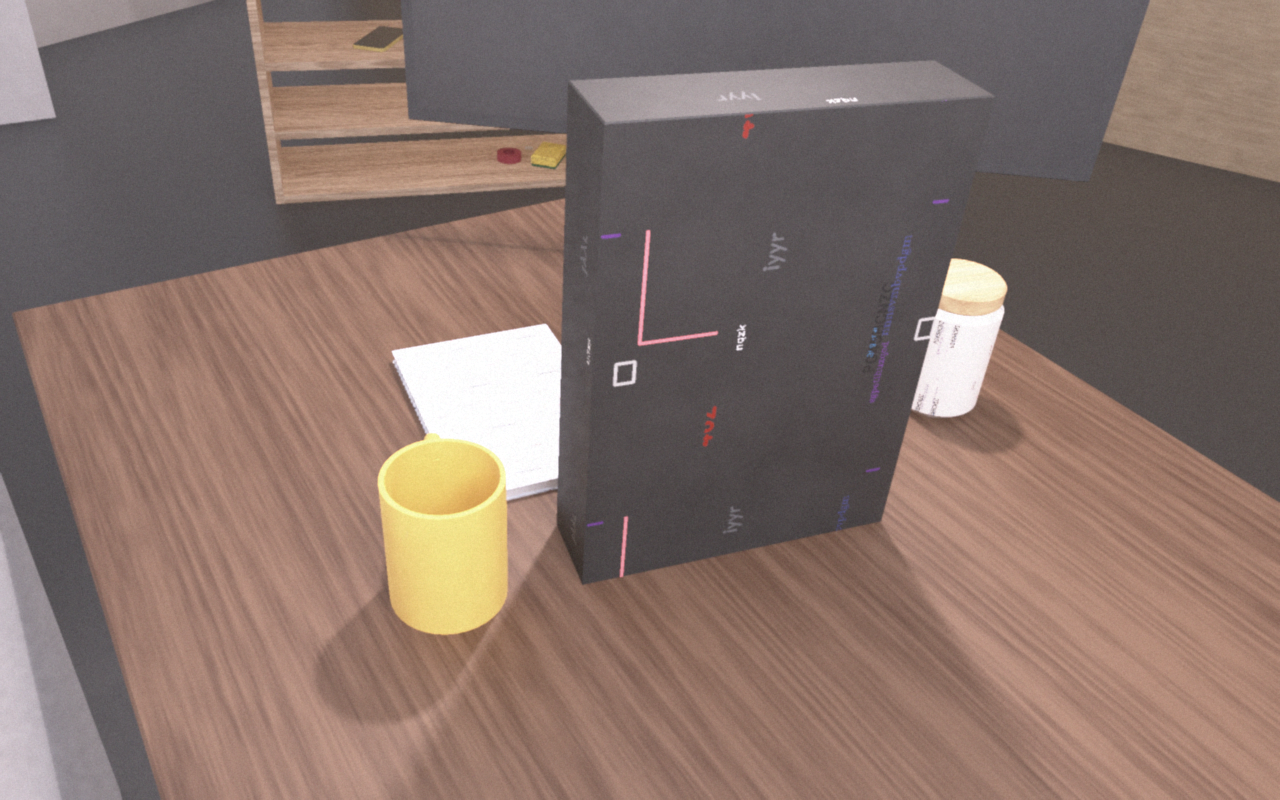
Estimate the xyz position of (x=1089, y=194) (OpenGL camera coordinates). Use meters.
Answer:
(1.163, 0.532, -2.716)

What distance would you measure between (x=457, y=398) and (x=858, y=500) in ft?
0.963

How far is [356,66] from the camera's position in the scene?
2.244 m

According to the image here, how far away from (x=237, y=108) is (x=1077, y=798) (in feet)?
9.179

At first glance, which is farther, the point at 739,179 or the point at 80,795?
the point at 80,795

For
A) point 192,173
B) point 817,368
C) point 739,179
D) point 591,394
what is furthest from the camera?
point 192,173

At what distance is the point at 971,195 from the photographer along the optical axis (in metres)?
2.661

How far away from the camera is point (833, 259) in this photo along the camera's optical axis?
55.3 cm

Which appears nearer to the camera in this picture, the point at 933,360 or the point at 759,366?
the point at 759,366

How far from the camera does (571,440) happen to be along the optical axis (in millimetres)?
603

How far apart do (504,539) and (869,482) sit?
9.34 inches

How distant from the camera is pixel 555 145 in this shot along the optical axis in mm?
2628

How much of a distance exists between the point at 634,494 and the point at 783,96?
9.21 inches

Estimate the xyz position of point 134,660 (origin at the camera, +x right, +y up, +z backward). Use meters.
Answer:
(-0.272, -0.140, -0.565)

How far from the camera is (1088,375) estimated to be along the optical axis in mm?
2007

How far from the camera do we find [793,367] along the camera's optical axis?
588 millimetres

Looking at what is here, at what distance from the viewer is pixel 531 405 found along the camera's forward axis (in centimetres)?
76.0
